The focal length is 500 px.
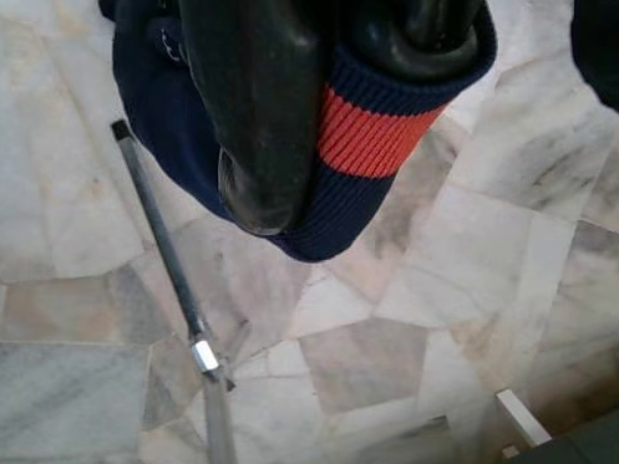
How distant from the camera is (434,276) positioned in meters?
1.034

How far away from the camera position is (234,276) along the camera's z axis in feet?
2.961

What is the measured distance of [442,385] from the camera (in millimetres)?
1204

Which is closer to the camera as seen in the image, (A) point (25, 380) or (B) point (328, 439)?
(A) point (25, 380)

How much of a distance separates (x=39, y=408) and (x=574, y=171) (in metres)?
1.135

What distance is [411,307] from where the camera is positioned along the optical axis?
41.60 inches

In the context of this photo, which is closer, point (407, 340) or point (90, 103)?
point (90, 103)

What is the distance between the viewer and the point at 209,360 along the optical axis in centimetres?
51.8

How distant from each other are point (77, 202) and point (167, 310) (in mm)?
251

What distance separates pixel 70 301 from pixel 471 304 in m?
0.808

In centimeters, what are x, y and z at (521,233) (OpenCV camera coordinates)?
(43.5, 0.2, 104.2)

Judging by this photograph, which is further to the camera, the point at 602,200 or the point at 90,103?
the point at 602,200

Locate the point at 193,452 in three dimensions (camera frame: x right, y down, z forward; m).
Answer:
(-0.256, 0.486, 1.079)

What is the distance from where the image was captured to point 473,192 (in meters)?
0.964

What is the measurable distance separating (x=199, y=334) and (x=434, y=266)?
24.10 inches

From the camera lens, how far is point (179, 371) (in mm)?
966

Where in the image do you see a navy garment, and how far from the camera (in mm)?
(384, 127), 62 mm

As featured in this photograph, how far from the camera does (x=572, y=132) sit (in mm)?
969
